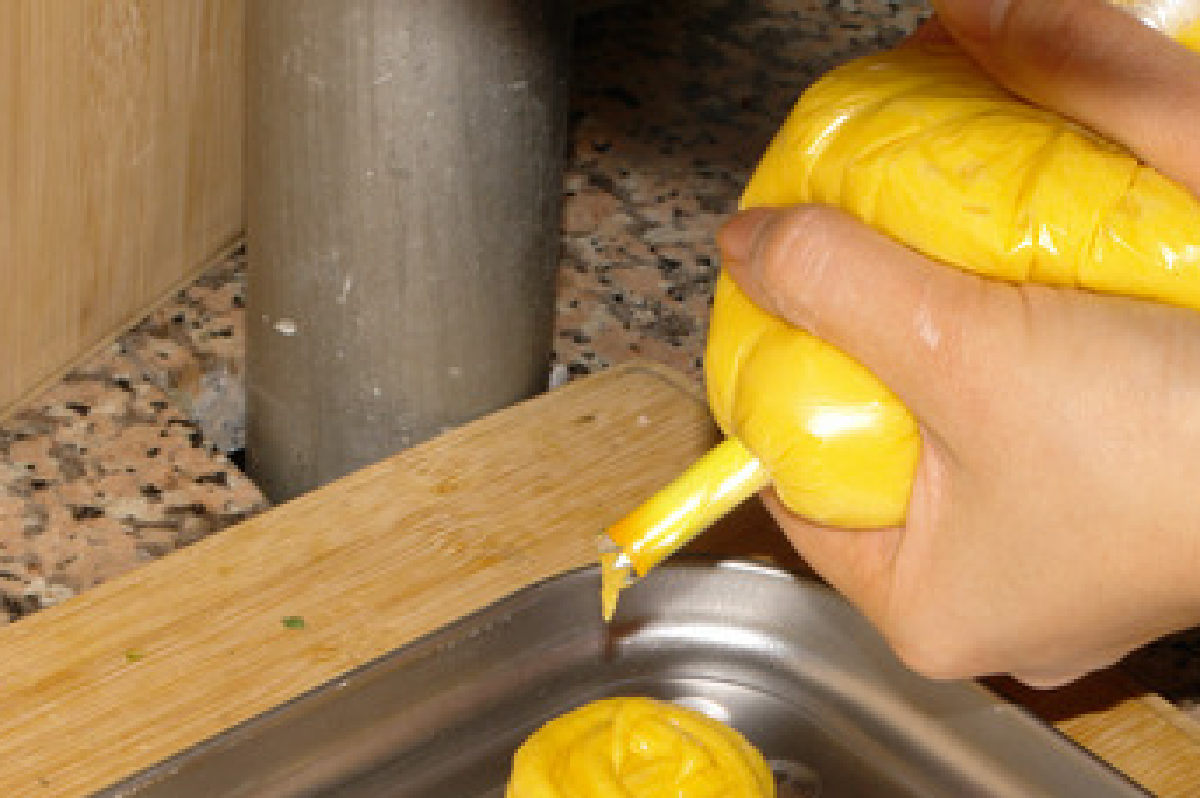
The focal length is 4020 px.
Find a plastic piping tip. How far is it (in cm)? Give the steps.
Pixel: (676, 516)
Endpoints: (603, 579), (750, 453)
Size in pixels = sqrt((750 - 603)^2 + (579 - 453)^2) = 194 px
True size: about 3.5 cm
Distance = focal length * true size / size in pixels = 4020 * 3.5 / 194 = 72.5 cm
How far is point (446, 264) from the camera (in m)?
0.88
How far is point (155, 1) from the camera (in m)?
0.91
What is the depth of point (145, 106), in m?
0.92
